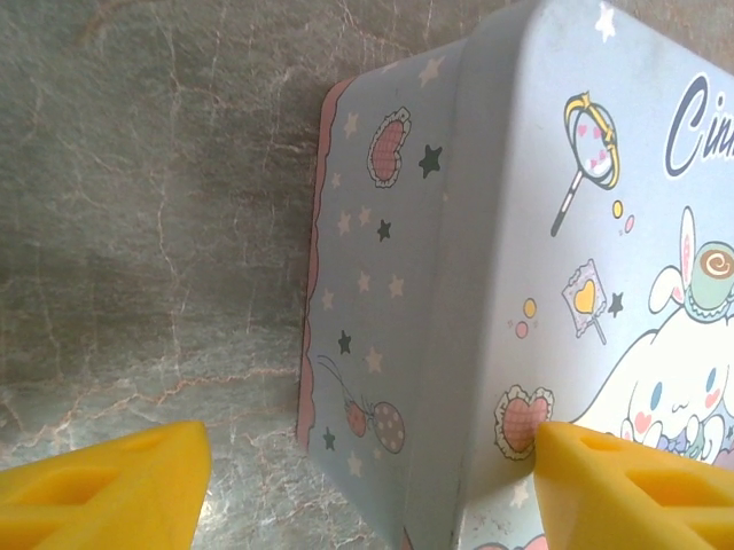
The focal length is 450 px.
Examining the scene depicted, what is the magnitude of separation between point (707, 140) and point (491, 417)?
0.086 metres

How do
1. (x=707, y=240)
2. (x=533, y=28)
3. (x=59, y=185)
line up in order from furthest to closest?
(x=707, y=240), (x=59, y=185), (x=533, y=28)

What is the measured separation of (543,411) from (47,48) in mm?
124

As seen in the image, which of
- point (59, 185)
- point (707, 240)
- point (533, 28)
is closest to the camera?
point (533, 28)

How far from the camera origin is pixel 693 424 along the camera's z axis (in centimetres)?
14.0

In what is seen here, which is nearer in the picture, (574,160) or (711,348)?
(574,160)

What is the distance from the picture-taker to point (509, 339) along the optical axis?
0.265 ft

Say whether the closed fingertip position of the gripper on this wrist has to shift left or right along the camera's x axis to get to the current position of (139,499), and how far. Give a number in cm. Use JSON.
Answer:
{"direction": "left", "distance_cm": 3.5}

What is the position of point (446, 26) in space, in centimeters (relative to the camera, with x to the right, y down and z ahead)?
(3.0, -8.9, 16.0)

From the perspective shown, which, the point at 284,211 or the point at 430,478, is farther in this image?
the point at 284,211

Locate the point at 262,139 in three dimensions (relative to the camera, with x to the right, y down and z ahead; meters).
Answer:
(-0.027, -0.037, 0.122)

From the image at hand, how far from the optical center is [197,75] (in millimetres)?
109

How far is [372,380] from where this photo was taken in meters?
0.108

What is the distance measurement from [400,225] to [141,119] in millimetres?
64

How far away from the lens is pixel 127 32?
3.86 inches

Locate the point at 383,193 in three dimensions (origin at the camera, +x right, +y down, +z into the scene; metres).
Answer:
(0.005, -0.019, 0.104)

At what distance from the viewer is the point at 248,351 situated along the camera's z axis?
0.131m

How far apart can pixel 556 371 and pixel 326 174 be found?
0.079m

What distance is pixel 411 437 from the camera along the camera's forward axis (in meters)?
0.095

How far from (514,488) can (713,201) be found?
89 mm

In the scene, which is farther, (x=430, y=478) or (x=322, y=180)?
(x=322, y=180)

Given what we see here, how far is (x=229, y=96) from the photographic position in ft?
0.377

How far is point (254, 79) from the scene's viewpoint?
4.65 inches

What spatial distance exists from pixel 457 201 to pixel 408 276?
0.80 inches

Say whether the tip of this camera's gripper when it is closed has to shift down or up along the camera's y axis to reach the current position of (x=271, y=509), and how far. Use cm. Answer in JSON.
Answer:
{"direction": "down", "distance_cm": 4.2}

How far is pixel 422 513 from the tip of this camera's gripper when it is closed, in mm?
18

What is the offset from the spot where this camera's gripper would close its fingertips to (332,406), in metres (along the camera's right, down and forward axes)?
(-0.009, 0.002, 0.032)
